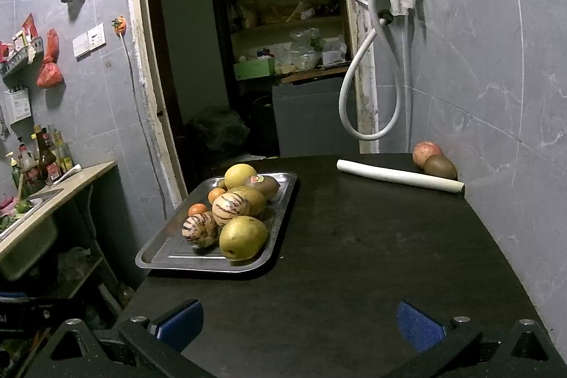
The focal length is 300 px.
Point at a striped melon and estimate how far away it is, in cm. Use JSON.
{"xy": [231, 205], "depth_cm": 40.4}
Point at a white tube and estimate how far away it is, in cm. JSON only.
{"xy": [375, 172], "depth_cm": 55.1}
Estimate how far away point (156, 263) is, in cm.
38.7
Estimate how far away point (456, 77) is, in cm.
43.5
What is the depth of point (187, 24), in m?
1.701
